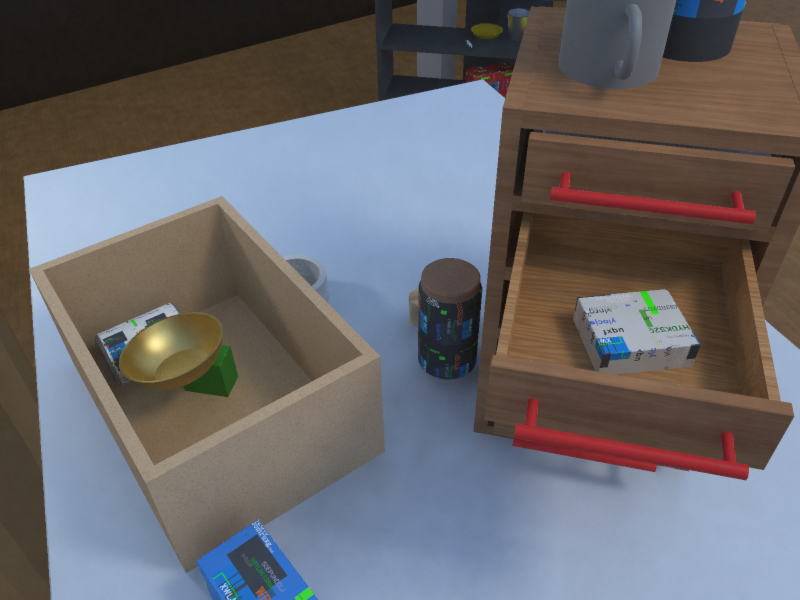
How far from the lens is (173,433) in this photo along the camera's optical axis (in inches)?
35.11

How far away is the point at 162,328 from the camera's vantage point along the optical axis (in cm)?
90.7

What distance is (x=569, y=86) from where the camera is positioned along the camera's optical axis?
62.2 centimetres

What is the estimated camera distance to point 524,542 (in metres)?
0.780

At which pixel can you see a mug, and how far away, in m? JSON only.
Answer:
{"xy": [607, 40], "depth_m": 0.592}

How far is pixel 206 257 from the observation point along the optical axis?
1.009 m

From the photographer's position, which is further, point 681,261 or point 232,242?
point 232,242

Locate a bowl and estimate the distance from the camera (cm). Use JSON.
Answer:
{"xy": [172, 351], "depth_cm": 90.5}

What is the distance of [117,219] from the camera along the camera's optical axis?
1238 mm

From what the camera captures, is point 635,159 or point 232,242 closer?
point 635,159

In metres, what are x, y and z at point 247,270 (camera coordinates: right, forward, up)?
(-0.211, 0.986, 0.041)

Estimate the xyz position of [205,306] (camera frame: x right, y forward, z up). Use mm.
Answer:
(-289, 1057, -10)

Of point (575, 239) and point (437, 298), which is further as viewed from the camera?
point (437, 298)

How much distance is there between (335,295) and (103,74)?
2.760m

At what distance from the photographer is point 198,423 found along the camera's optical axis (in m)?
0.903

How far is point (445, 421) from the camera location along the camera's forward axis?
2.964 feet

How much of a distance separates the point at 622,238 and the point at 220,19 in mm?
3242

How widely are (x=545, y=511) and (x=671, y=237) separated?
0.338 m

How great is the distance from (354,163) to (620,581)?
35.02 inches
